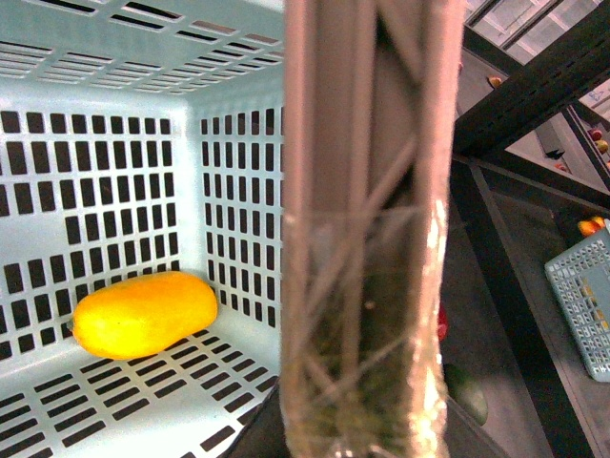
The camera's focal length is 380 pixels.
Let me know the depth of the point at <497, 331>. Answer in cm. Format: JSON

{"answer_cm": 82.6}

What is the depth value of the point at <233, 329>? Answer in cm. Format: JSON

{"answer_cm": 33.4}

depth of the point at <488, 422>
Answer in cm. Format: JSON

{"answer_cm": 67.7}

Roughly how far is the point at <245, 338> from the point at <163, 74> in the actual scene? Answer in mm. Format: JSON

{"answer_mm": 212}

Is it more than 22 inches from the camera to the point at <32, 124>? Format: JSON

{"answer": false}

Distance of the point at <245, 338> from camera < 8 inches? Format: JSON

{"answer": false}

